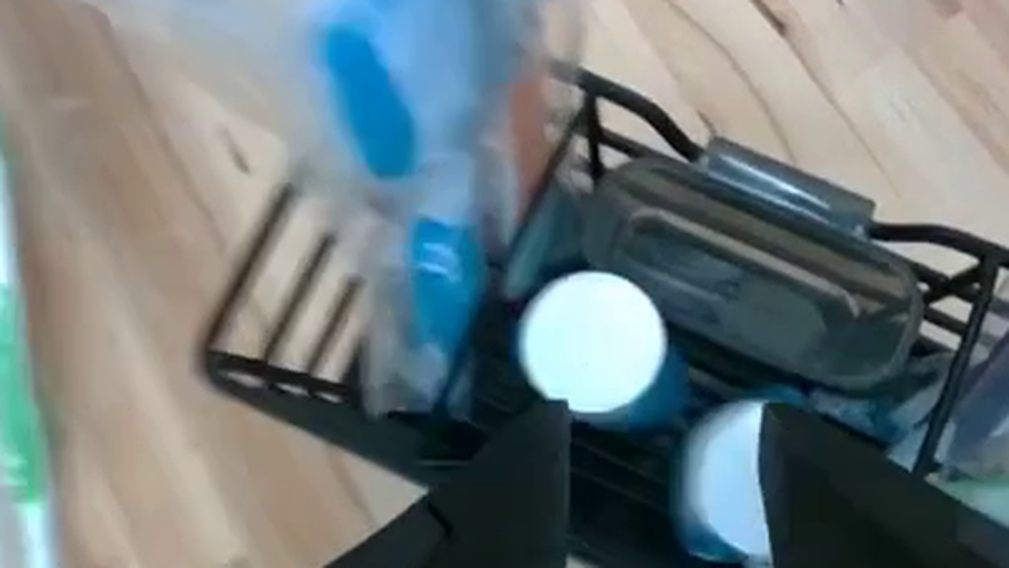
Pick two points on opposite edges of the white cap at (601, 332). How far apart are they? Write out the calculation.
Real size ≈ 2.2 cm
Endpoints: (541, 393), (642, 292)
Size in pixels = sqrt((642 - 541)^2 + (393 - 292)^2) = 143 px
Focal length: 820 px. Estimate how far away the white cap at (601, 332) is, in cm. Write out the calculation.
Distance from the camera = focal length * real size / size in pixels = 820 * 2.2 / 143 = 12.6 cm
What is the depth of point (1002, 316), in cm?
13.2
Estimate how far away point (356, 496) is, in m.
0.23
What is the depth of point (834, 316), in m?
0.14
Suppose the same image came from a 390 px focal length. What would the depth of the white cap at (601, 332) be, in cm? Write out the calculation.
Distance from the camera = focal length * real size / size in pixels = 390 * 2.2 / 143 = 6.0 cm
